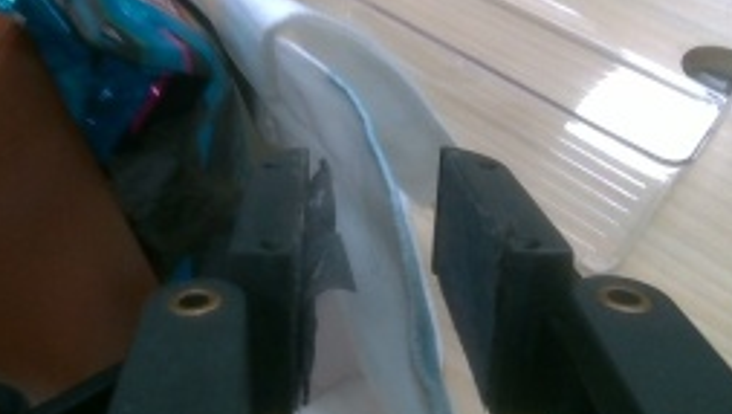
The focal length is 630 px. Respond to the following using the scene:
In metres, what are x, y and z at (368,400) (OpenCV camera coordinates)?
(0.001, 0.074, 0.248)

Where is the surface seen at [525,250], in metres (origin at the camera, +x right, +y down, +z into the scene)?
(0.019, 0.005, 0.077)

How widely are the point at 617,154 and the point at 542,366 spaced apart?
11.07 inches

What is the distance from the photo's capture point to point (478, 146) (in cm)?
33.6

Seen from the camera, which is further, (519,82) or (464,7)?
(464,7)

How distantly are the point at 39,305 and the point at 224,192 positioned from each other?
0.065 metres

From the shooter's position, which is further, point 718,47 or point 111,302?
point 718,47

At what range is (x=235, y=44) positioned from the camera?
0.146m

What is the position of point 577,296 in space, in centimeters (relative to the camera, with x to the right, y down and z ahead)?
(2.4, 1.0, 7.4)

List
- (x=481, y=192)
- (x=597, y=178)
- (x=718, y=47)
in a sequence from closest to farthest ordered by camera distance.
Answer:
(x=481, y=192), (x=597, y=178), (x=718, y=47)

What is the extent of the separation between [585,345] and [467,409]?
0.644 ft

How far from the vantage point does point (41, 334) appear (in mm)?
114

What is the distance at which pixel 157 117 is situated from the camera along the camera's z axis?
14.0 cm

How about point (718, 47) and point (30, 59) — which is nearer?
point (30, 59)

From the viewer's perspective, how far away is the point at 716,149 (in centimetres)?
34.4

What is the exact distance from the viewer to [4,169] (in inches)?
3.85

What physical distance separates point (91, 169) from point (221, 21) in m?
0.046

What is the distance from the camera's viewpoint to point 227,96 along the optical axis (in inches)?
5.95

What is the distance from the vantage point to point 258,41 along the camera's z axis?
139 millimetres

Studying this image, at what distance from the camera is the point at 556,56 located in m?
0.383

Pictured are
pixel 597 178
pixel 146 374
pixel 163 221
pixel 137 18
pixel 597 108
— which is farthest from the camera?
pixel 597 108

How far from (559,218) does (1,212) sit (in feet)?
0.855

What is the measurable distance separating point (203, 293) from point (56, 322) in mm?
67
